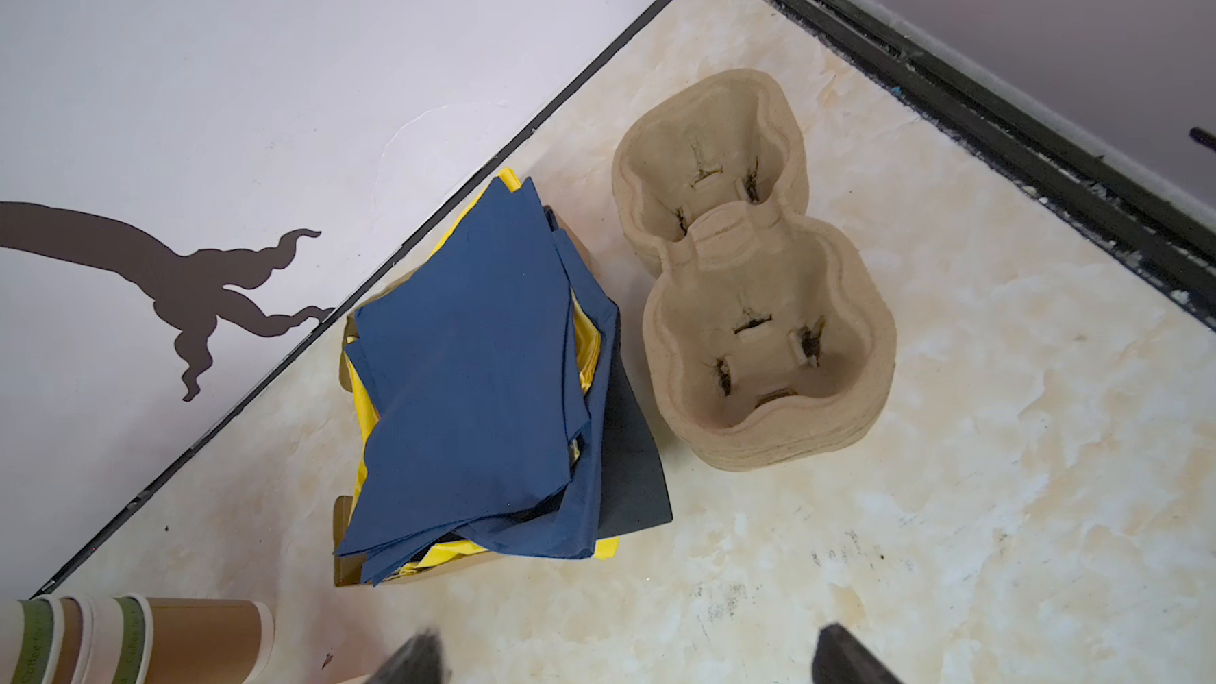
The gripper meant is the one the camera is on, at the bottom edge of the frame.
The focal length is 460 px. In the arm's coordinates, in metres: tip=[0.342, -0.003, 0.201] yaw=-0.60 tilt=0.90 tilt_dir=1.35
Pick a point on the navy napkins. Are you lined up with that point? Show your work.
Navy napkins: pixel (470, 371)
Spot straight below the gripper: (767, 600)
Error right in the image ≈ -0.179 m
Error up in the image ≈ 0.139 m
Image right, in the arm's axes = (cos(yaw), sin(yaw)) = (cos(-0.60), sin(-0.60)) = (0.825, -0.565)
Image up, in the arm's axes = (-sin(yaw), cos(yaw)) = (0.565, 0.825)
Move = error right × image right + error up × image up = -0.179 × (0.825, -0.565) + 0.139 × (0.565, 0.825) = (-0.069, 0.216) m
New position = tip + move = (0.342, -0.003) + (-0.069, 0.216) = (0.273, 0.213) m
Length of the move = √((-0.069)² + 0.216²) = 0.227 m
Lined up (within 0.02 m)? 0.227 ≥ 0.02, so no
